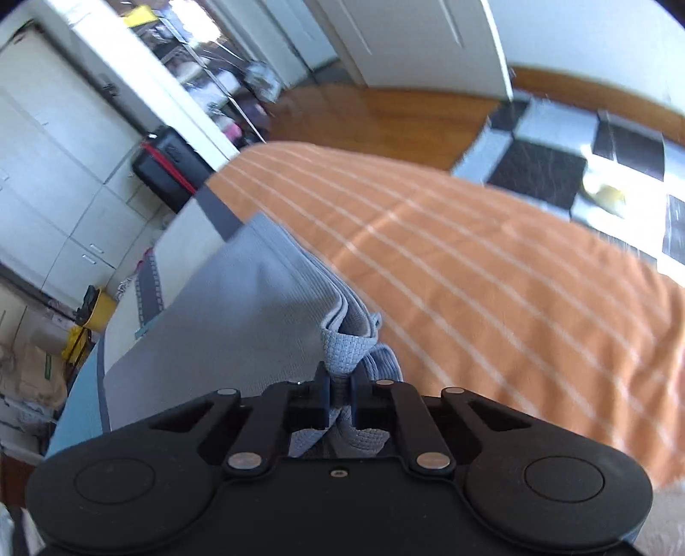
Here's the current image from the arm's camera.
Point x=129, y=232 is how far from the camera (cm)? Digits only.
154.1
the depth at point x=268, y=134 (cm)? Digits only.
174.8
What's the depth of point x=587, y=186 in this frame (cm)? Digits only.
61.6
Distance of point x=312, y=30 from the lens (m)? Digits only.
1.909
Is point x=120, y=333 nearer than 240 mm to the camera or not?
no
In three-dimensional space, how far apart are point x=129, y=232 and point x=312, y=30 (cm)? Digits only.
207.8
